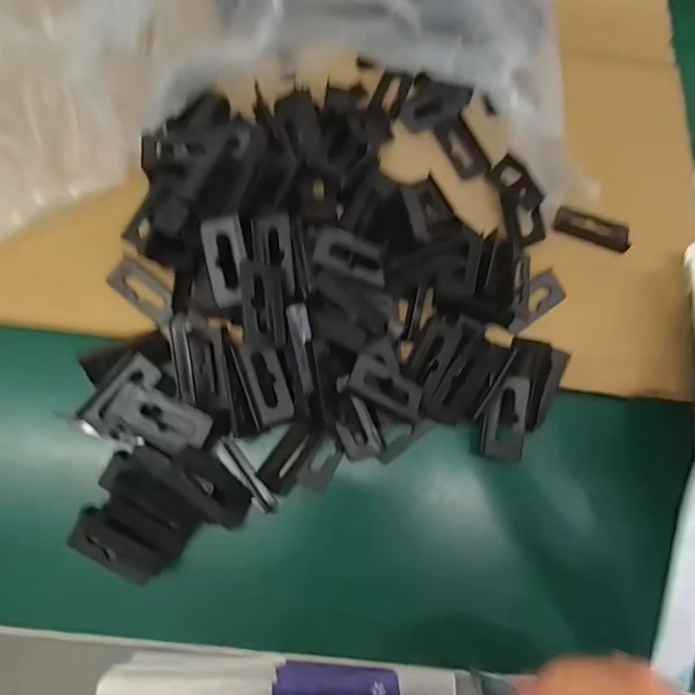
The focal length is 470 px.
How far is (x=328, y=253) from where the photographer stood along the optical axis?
26.9cm

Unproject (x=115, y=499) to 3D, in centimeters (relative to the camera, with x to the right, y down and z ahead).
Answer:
(-12.5, 8.1, 25.4)

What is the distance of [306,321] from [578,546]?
206 millimetres

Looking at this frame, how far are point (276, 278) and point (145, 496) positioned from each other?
0.456 ft

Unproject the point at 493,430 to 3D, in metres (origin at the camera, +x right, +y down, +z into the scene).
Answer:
(0.084, 0.048, 0.276)

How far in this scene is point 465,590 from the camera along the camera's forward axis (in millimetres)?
328

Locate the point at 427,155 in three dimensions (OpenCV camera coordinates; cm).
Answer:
(5.6, -13.5, 32.9)

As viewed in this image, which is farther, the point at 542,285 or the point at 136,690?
the point at 136,690

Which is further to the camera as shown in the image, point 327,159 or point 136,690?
point 136,690

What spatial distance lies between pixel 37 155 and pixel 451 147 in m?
0.272

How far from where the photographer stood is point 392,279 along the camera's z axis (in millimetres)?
281

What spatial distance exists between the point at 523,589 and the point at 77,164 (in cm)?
38.7

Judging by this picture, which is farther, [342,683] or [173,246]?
[342,683]

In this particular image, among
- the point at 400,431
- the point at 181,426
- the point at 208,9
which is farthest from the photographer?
the point at 208,9

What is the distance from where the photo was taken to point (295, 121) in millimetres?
315

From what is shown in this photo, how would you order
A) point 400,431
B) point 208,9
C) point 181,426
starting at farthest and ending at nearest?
1. point 208,9
2. point 400,431
3. point 181,426

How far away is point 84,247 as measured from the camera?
30.5 centimetres

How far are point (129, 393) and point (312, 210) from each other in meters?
0.155

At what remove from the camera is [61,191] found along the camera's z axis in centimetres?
28.4

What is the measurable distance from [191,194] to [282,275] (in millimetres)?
68

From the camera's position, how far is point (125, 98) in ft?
0.955

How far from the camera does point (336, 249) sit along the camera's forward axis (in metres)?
0.267

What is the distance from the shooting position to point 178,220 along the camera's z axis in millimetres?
261
